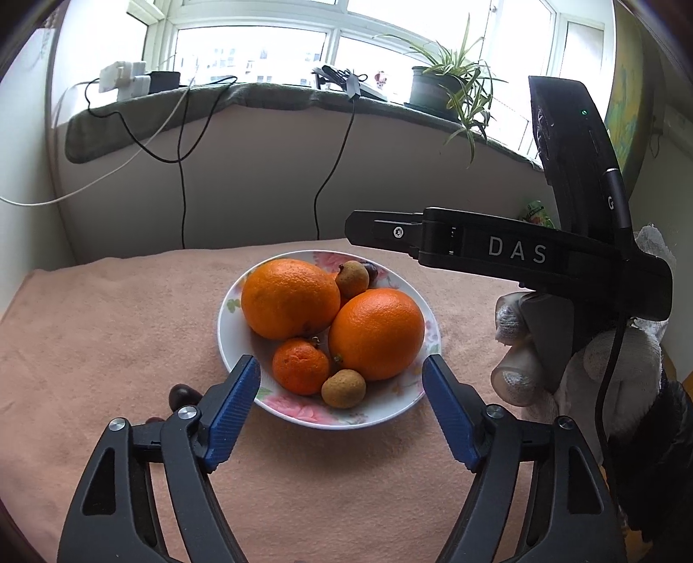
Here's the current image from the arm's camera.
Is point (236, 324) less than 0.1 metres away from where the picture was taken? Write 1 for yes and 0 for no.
0
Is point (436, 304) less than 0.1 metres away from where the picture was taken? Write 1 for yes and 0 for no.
0
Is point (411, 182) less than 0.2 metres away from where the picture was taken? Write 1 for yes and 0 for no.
0
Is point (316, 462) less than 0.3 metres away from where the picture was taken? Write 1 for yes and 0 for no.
1
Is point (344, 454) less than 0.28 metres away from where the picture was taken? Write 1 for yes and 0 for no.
1
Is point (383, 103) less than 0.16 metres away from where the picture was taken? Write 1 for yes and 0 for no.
0
